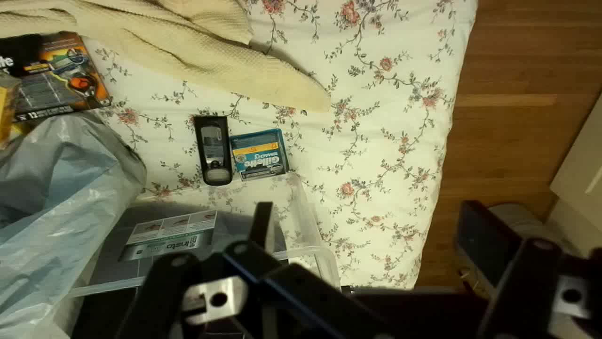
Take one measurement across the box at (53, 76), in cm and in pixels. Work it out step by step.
Physical size ~ 12.6 cm
Endpoints: (46, 35), (60, 113)
Apparent size = sqrt((60 - 46)**2 + (113 - 35)**2) = 79 px
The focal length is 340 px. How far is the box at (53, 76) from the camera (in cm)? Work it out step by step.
Distance = focal length * physical size / apparent size = 340 * 12.6 / 79 = 54.2 cm
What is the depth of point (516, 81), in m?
1.527
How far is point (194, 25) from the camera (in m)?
0.511
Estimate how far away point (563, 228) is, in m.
1.884
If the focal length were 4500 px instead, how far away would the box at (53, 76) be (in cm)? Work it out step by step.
Distance = focal length * physical size / apparent size = 4500 * 12.6 / 79 = 717.7 cm
